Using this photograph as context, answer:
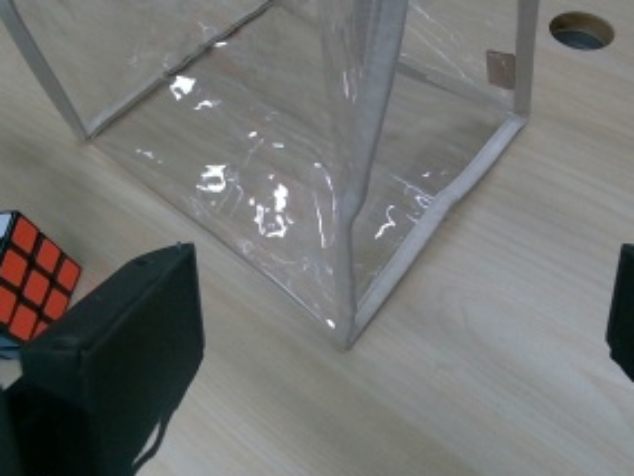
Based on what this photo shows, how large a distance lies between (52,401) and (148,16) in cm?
44.0

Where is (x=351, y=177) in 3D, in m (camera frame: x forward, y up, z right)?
(0.171, 0.021, 0.013)

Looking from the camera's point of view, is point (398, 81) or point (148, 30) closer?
point (398, 81)

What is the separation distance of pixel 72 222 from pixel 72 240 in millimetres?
14

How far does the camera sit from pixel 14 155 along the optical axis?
0.36 m

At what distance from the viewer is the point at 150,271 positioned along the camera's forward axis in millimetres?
81

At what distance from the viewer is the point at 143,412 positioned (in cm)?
7.4

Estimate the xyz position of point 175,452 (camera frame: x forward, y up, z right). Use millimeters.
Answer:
(236, -101, -66)

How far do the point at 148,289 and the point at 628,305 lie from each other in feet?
0.27

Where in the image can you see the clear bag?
[338, 132]

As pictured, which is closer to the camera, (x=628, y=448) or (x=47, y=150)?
(x=628, y=448)

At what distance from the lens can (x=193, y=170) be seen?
32.9 cm

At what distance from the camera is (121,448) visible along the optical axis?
2.70 inches

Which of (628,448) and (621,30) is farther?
(621,30)

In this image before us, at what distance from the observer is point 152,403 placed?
0.08 m

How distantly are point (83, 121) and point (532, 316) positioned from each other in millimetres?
316

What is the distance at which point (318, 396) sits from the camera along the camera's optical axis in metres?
0.24

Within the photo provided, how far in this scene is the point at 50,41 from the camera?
31.5cm
